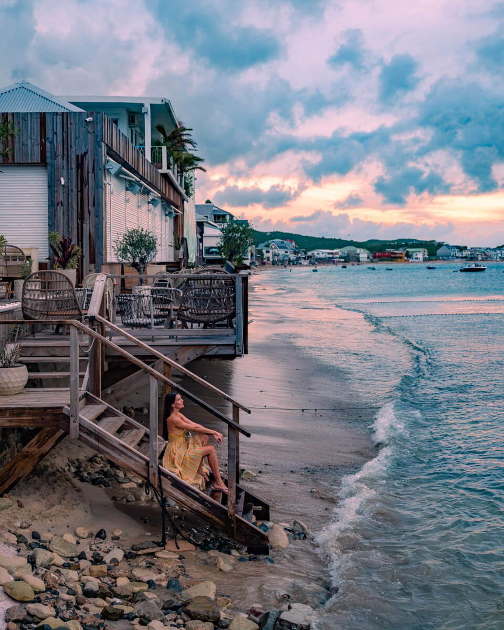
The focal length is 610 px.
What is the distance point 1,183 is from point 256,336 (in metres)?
13.2

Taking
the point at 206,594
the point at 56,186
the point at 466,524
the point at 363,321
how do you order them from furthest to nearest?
the point at 363,321 → the point at 56,186 → the point at 466,524 → the point at 206,594

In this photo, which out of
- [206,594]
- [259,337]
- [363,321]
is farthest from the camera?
[363,321]

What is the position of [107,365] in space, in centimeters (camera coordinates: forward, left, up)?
(981, 233, -82)

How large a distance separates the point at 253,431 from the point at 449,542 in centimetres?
440

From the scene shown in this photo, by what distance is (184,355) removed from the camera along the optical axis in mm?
8688

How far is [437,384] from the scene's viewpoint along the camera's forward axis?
16969mm

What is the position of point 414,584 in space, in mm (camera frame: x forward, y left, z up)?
(6129, -1644, -2727)

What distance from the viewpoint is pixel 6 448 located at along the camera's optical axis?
268 inches

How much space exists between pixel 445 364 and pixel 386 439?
1019 cm

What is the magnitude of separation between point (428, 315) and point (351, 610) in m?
37.2

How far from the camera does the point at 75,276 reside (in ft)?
36.9

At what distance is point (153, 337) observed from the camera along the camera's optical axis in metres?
9.05

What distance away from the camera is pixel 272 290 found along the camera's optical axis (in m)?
72.1

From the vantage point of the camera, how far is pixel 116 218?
57.3ft

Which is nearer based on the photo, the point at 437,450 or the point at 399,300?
the point at 437,450

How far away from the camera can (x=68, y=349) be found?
7746 millimetres

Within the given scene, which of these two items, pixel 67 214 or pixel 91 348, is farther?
pixel 67 214

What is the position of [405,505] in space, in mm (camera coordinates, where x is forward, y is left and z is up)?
(8156, -2068, -2569)

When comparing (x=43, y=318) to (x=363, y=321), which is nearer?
(x=43, y=318)

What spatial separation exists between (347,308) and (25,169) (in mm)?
35303

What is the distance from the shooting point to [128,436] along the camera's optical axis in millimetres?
6484

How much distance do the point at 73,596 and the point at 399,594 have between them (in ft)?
10.2
